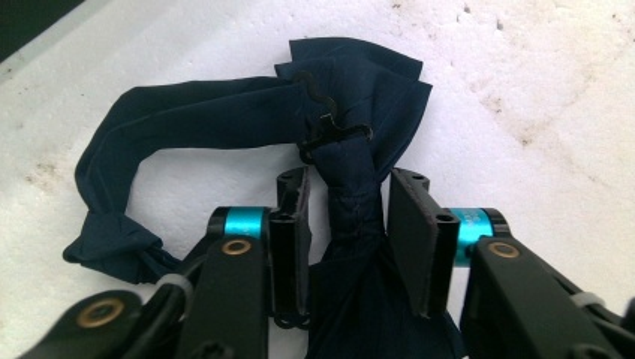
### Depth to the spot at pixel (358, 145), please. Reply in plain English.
Its depth is about 9.1 cm.

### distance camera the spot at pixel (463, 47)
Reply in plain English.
Close to 12.5 cm.

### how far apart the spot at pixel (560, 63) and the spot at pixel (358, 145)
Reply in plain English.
Just about 9.6 cm.

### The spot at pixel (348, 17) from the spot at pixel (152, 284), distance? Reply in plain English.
It's about 11.5 cm.

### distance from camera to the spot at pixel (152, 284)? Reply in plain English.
That's 9.4 cm.

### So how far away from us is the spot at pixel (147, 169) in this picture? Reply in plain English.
The spot at pixel (147, 169) sits about 11.5 cm away.

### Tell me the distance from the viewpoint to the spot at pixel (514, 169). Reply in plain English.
About 12.0 cm.

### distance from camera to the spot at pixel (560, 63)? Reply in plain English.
12.5 cm or so.

